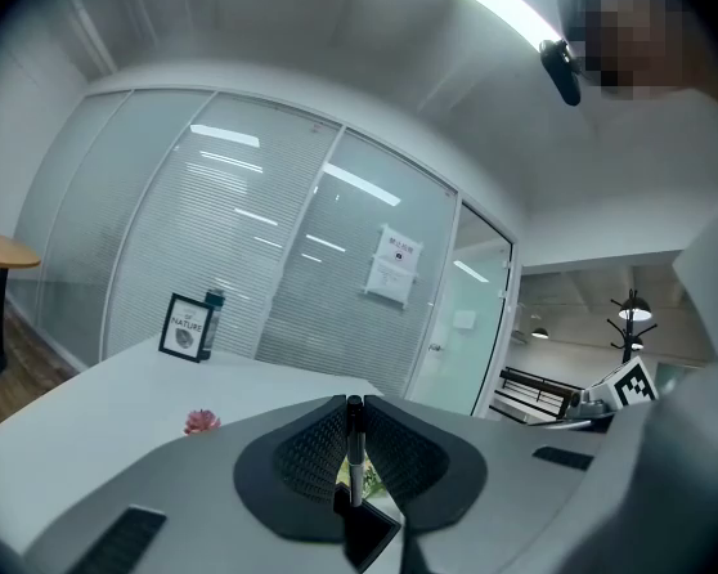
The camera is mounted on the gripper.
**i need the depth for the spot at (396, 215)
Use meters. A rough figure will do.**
1.3 m.

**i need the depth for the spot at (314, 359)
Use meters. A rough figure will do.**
1.1 m.

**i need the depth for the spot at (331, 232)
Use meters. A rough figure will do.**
1.2 m.

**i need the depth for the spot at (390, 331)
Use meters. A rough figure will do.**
1.3 m.

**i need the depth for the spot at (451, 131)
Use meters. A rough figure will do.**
1.6 m.

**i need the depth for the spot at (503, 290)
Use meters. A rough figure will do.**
1.7 m.

